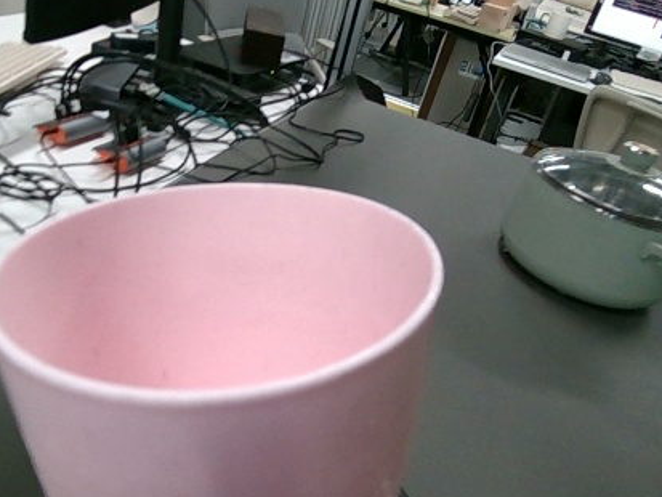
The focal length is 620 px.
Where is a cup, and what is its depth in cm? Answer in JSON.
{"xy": [217, 367], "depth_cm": 14.6}
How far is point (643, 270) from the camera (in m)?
0.768
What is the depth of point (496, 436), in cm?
58.7
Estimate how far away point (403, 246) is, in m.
0.113
